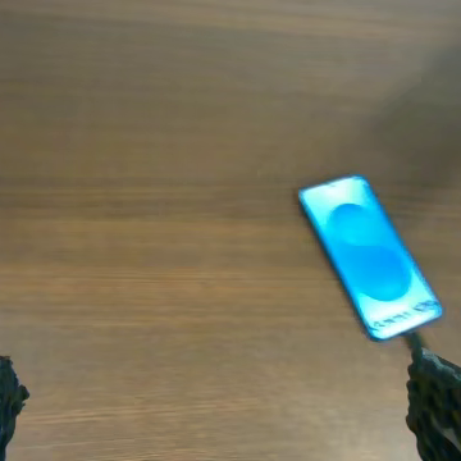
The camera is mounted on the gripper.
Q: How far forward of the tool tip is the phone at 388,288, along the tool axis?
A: Looks like 0.245 m.
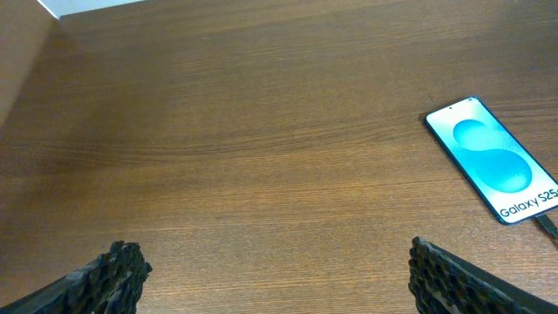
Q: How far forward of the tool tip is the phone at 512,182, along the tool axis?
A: Looks like 0.203 m.
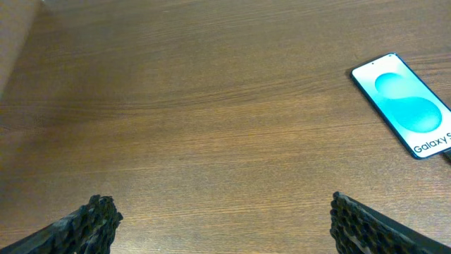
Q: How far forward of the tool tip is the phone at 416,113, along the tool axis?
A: Looks like 0.219 m.
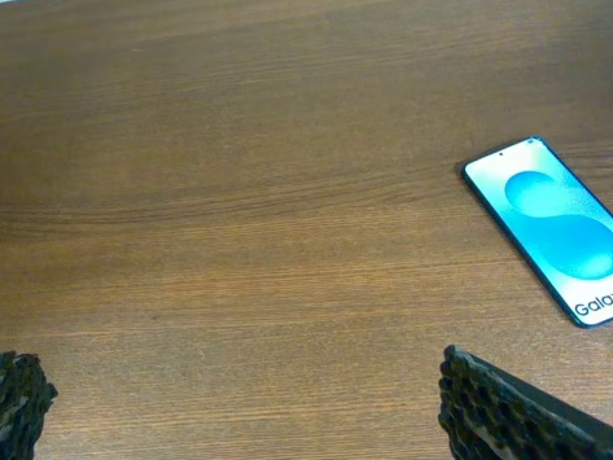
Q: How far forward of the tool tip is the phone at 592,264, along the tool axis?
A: Looks like 0.202 m.
